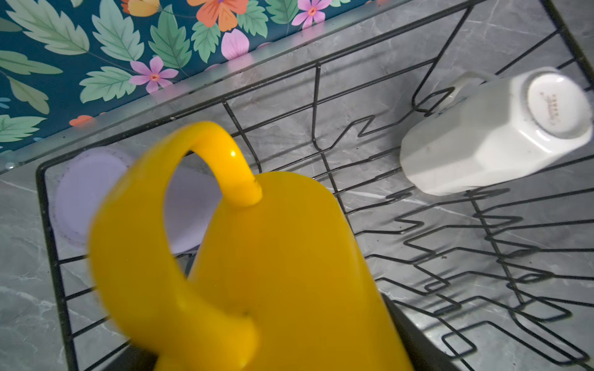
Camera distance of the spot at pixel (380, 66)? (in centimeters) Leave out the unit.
29.7

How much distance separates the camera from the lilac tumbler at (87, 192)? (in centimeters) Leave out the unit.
12.2

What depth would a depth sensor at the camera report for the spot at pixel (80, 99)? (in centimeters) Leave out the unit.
28.4

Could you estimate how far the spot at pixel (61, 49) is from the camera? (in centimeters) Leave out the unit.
22.5

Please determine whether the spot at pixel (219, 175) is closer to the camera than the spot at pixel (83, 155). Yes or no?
Yes

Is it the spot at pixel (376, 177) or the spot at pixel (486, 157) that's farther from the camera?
spot at pixel (376, 177)

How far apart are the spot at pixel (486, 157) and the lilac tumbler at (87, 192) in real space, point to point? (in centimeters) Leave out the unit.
27.4

